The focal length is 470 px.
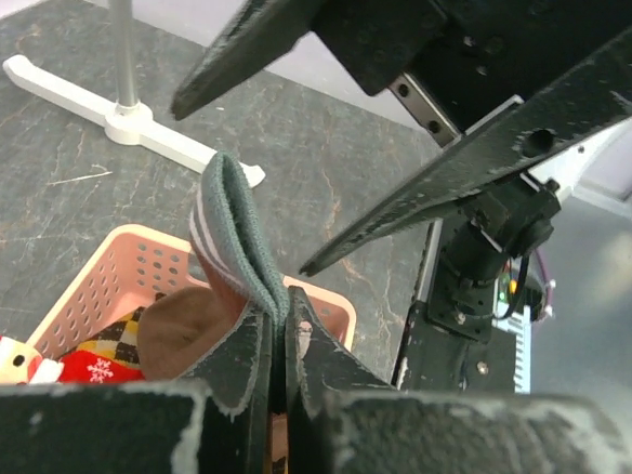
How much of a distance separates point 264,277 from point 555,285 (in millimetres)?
562

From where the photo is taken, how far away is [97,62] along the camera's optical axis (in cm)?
67.1

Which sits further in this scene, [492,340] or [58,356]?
[492,340]

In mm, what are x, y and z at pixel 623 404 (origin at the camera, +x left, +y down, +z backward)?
(-314, 171, -494)

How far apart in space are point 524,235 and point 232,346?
41.8cm

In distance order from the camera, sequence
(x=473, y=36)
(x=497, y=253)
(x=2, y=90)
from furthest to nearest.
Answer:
(x=2, y=90) > (x=497, y=253) > (x=473, y=36)

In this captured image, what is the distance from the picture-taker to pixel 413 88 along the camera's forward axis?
0.629 ft

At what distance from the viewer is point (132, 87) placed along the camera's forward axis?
53.2 cm

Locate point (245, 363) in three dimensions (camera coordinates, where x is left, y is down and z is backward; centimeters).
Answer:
(1.3, 2.3, -8.4)

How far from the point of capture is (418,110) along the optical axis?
0.196 meters

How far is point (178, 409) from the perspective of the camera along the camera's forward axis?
1.26 inches

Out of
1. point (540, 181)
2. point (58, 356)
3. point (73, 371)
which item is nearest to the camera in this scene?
point (73, 371)

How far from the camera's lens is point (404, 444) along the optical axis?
0.031 meters

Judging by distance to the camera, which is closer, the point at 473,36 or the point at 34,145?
the point at 473,36

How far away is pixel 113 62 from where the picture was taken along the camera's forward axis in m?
0.677

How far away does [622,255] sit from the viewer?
0.668 m

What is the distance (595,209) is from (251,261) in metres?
0.752

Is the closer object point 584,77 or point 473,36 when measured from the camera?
point 584,77

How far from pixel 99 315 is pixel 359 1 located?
12.86 inches

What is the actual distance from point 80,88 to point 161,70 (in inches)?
5.70

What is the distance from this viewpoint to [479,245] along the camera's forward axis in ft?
1.649

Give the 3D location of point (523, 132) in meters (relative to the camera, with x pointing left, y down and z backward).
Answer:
(-0.060, -0.030, -0.140)

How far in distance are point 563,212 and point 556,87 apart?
64.1 cm
